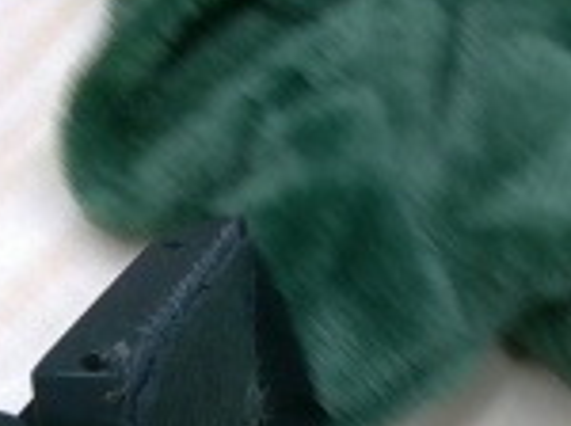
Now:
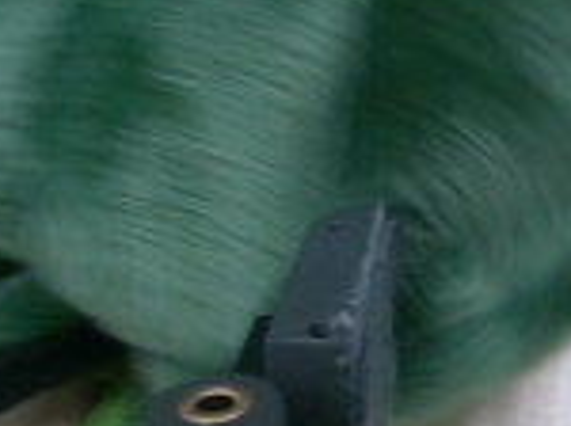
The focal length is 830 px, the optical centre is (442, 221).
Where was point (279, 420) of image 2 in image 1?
on the gripper
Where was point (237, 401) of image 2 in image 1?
on the gripper
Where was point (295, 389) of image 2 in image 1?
on the gripper
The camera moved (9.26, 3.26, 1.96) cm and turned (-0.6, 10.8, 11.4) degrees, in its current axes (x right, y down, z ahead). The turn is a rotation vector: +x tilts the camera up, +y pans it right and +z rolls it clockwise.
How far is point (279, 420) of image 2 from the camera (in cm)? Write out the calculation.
Same point in image 1: it moves with the camera, so can't triangulate
Estimated depth ~ 6.7 cm
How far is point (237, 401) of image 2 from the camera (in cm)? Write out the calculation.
Same point in image 1: it moves with the camera, so can't triangulate
Estimated depth ~ 7.0 cm
